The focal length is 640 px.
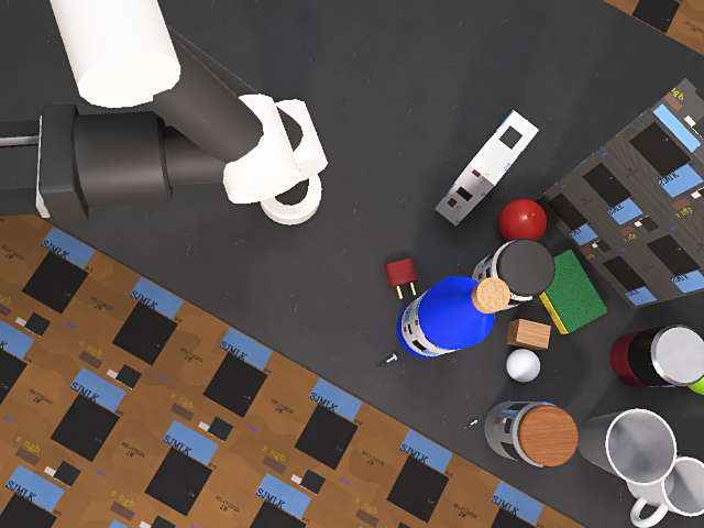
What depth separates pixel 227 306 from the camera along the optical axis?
2.740ft

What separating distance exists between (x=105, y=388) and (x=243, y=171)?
1.379 meters

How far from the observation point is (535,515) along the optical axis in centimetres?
173.0

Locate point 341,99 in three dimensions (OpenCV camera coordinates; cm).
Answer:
(-1.5, -23.4, 90.9)

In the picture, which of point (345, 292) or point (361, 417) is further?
point (361, 417)

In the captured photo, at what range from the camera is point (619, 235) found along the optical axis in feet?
2.596

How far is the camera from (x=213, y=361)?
1.736m

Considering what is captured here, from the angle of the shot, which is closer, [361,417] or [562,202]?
[562,202]

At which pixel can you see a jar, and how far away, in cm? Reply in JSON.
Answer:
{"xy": [519, 270], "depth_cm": 76.0}

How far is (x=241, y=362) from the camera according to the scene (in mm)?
1742

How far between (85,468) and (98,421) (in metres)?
0.119

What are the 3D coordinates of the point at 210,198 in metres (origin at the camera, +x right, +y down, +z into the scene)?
(-0.191, -0.089, 0.863)

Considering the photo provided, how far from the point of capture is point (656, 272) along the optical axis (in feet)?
2.565

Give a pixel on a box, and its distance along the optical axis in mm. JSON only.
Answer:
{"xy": [641, 202], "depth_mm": 714}

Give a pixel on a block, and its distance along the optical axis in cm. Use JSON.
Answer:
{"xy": [528, 334], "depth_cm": 82.4}

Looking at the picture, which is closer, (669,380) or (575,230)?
(669,380)

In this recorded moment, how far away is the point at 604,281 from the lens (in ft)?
2.919

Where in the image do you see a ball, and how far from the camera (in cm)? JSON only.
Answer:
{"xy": [523, 365], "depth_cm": 81.3}

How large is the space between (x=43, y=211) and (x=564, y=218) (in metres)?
0.648

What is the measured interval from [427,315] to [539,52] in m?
0.512

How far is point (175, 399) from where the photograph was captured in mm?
1706
